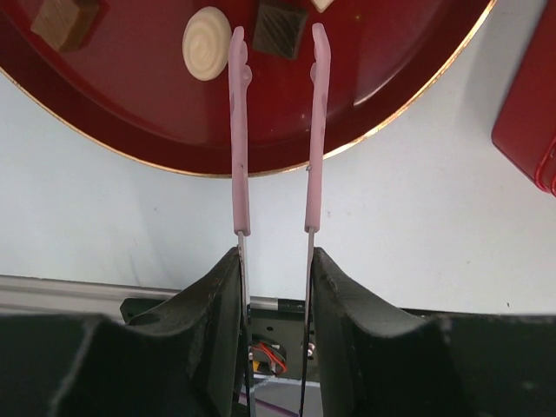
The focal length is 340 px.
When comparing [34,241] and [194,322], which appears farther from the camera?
[34,241]

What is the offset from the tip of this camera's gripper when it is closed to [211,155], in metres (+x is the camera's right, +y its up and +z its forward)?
(-0.045, 0.055, 0.081)

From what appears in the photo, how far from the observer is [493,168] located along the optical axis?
0.224m

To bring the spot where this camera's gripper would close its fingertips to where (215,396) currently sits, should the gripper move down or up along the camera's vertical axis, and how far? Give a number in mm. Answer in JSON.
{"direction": "down", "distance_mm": 30}

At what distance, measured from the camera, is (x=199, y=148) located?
234 millimetres

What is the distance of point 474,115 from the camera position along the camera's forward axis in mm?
208

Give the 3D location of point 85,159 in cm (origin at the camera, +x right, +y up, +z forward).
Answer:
(-15.0, 4.0, 25.9)

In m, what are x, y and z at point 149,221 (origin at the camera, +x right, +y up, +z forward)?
(-0.110, -0.009, 0.284)

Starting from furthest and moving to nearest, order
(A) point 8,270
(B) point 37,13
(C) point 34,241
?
(A) point 8,270
(C) point 34,241
(B) point 37,13

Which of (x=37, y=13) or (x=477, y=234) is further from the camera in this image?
(x=477, y=234)

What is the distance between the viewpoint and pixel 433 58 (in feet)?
0.577

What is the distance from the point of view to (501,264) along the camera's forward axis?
0.870 feet

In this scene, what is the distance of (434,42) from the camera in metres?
0.178

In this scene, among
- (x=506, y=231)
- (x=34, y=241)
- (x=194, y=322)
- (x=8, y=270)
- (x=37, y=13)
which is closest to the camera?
(x=194, y=322)

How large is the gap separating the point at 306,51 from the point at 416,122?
3.22 inches

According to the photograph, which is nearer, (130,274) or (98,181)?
(98,181)

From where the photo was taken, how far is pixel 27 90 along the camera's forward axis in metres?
0.203

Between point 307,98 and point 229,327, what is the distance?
152 mm

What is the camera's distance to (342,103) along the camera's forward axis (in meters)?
0.209

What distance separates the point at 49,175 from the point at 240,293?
22.9cm

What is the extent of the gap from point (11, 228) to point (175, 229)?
158 mm

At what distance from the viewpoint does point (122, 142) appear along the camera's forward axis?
8.76 inches

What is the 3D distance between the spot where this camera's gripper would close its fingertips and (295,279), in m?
0.157

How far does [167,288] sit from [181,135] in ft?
0.529

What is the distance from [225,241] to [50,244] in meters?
0.169

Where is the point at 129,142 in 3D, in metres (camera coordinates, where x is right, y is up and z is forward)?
(-0.101, 0.046, 0.225)

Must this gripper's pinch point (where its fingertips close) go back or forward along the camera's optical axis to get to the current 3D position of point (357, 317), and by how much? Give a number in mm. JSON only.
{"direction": "back", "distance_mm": 79}
